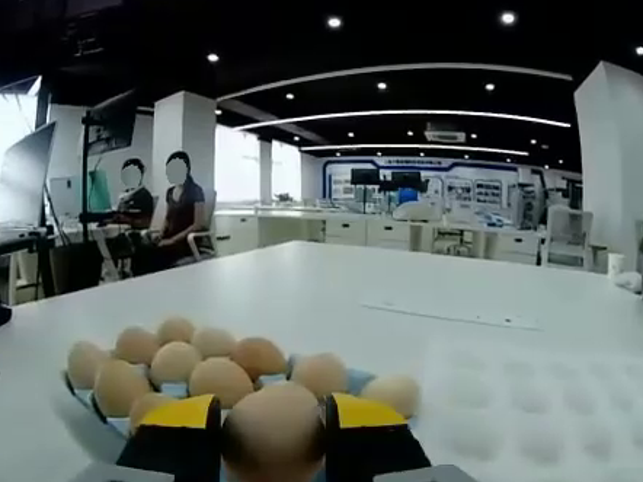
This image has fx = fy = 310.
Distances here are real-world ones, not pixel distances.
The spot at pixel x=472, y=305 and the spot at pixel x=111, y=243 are 89.1 inches apart.
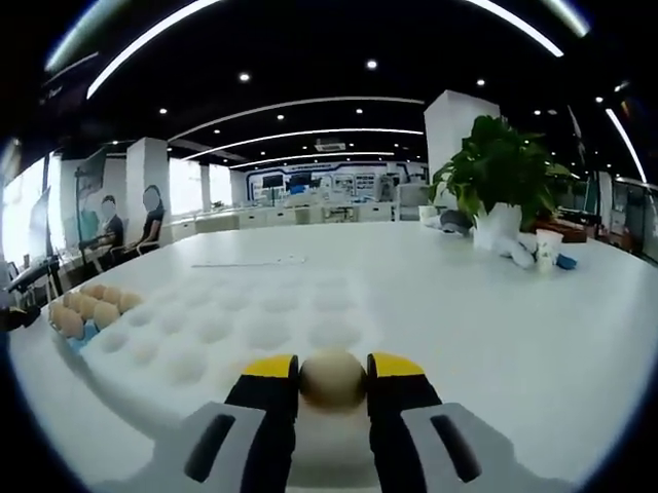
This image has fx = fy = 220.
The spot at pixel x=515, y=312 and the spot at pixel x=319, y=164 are 234.5 inches apart.
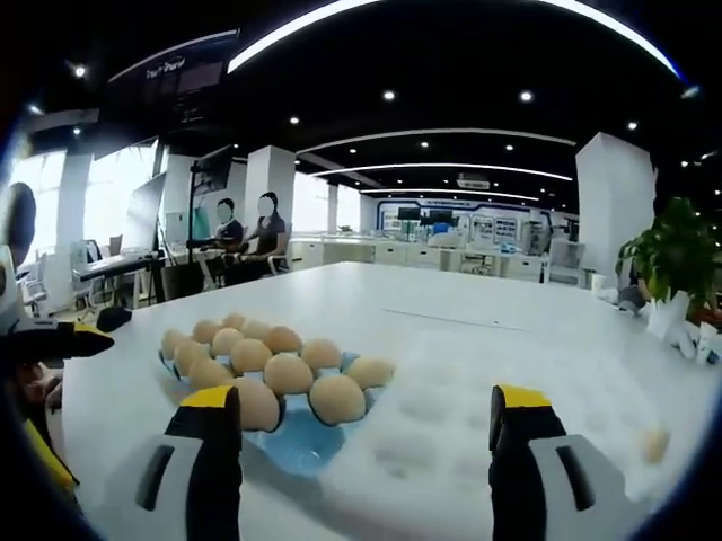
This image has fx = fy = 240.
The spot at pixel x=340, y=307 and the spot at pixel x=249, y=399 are 15.1 inches apart.
